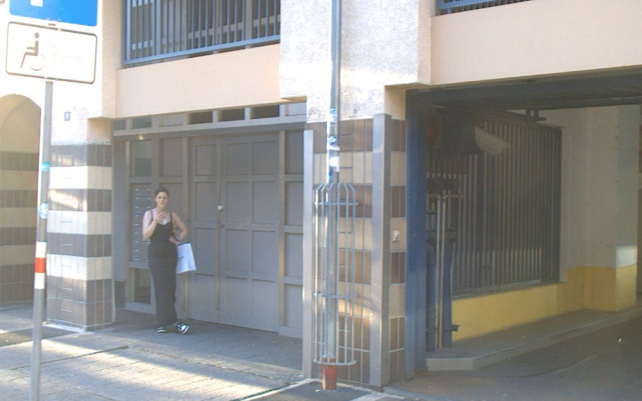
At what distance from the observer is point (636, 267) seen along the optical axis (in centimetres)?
1194

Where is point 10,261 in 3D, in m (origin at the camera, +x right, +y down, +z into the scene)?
(-4.33, 0.81, 11.15)

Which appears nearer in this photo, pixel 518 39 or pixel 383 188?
pixel 518 39

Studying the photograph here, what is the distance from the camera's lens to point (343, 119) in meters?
6.59

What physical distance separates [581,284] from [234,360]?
474 cm

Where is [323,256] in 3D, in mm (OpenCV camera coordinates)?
(17, 436, 6723)

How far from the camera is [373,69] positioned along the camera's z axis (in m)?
6.51

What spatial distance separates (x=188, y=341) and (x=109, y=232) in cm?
162

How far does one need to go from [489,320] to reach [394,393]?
2.33m

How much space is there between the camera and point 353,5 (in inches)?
263

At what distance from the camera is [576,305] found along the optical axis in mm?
10052

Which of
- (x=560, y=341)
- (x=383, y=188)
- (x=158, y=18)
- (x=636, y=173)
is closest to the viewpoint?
(x=383, y=188)

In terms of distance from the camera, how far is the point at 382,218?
640cm

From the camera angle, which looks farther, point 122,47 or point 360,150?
point 122,47

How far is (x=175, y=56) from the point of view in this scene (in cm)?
1011

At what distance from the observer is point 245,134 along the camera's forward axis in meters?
9.42

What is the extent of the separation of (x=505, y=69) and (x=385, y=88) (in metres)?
0.94

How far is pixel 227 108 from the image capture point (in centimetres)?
784

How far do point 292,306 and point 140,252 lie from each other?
2.70 metres

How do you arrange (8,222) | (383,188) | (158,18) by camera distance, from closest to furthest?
(383,188)
(158,18)
(8,222)

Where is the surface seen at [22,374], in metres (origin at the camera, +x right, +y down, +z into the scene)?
(-2.64, 1.47, 7.05)

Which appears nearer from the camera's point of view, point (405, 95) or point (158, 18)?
point (405, 95)

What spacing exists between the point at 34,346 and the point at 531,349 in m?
4.97
